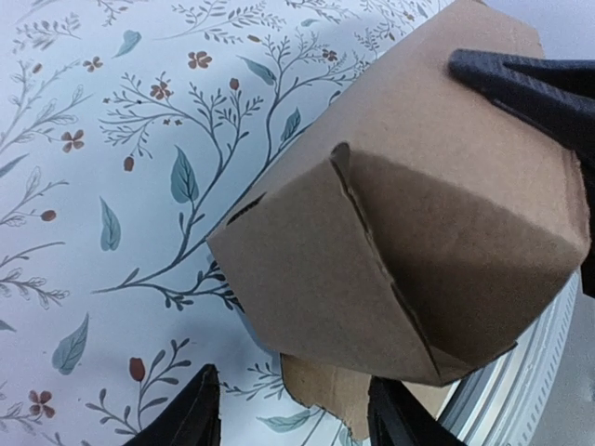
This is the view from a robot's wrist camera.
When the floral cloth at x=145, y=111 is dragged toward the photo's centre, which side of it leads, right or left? right
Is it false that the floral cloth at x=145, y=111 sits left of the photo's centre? no
